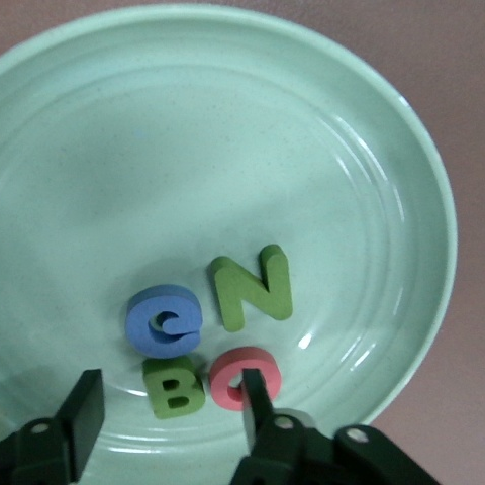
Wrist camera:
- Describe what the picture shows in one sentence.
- Black gripper fingers reach over a pale green plate holding four letter-shaped pieces in green, blue and pink-red.
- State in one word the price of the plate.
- Unknown
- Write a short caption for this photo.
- Colorful letters on a pale green plate
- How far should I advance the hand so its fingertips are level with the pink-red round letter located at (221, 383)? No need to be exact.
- Roughly 1 centimeter.
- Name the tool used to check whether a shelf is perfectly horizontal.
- A spirit level
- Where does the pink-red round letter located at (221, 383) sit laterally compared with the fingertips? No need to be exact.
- Right: 2 centimeters.
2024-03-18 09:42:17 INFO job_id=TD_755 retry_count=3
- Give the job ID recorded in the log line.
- TD_755
